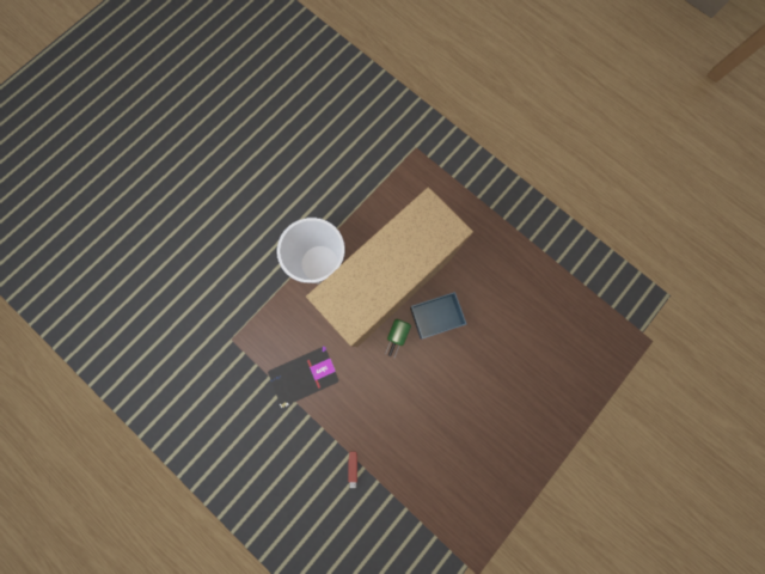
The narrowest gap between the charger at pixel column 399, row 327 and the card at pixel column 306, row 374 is 2.9 inches.
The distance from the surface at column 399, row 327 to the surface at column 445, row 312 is 3.0 inches.
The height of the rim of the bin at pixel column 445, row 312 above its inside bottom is 0.9 inches.
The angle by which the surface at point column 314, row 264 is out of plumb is 90 deg.
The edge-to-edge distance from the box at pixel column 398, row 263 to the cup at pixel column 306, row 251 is 0.5 inches.
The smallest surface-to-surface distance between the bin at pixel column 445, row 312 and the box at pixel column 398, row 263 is 0.4 inches.
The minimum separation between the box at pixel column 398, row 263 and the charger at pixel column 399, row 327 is 0.3 inches.
